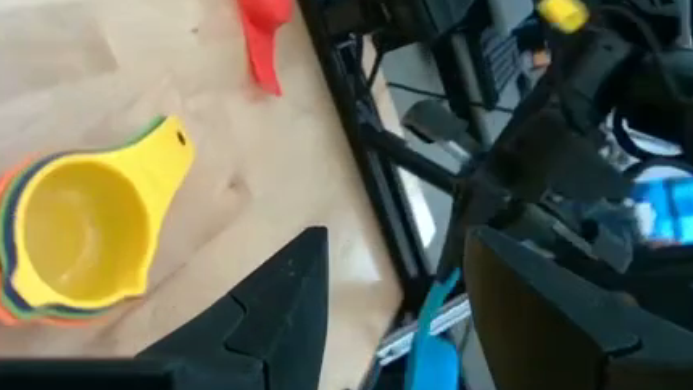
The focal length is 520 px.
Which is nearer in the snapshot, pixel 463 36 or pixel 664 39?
pixel 664 39

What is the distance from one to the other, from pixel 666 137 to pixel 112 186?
322mm

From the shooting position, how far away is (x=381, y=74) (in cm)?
75.4

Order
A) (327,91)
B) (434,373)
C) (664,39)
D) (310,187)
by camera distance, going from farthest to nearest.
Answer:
(327,91), (310,187), (434,373), (664,39)

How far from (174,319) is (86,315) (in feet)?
0.374

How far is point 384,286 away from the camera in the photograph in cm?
65.1

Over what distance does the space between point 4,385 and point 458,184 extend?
344mm

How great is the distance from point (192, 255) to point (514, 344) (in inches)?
13.01

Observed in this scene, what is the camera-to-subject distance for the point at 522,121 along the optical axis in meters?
0.350

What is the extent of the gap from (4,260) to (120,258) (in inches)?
2.66

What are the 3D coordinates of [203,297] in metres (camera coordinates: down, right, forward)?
(0.074, -0.104, 0.385)

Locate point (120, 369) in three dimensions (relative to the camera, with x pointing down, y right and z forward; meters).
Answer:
(0.012, -0.015, 0.035)

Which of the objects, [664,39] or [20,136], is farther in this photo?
[664,39]

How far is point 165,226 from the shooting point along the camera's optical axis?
0.365 metres

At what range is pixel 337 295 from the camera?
0.550 meters

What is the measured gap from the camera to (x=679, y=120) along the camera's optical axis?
0.304m

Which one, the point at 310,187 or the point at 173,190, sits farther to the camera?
the point at 310,187

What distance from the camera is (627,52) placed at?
1.099 feet

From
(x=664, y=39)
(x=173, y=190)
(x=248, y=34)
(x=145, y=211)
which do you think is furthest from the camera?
(x=248, y=34)

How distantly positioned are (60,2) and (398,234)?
467 mm

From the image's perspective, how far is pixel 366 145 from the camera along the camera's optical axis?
62.7 centimetres

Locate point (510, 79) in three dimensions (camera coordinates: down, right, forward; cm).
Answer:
(-25.5, 36.1, 114.0)

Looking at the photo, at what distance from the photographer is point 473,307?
0.328 ft
